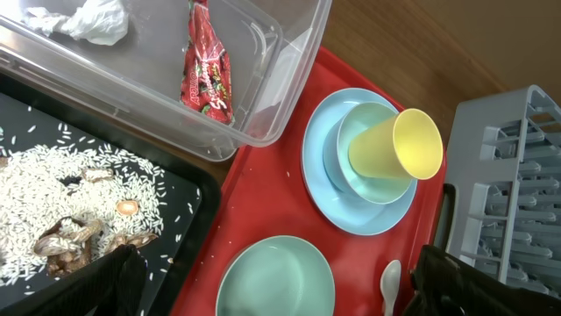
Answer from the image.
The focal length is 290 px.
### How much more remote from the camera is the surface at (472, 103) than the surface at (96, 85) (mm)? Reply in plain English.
225 mm farther.

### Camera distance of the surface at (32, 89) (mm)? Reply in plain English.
Its depth is about 217 mm.

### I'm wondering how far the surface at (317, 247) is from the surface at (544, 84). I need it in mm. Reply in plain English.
Around 550 mm.

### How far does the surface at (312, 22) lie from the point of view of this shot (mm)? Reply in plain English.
Maybe 255 mm.

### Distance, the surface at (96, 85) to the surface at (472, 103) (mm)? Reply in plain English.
The distance is about 529 mm.

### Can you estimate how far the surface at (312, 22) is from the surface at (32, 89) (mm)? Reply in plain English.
It comes to 233 mm.

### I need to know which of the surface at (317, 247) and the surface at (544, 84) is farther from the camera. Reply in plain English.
It's the surface at (544, 84).

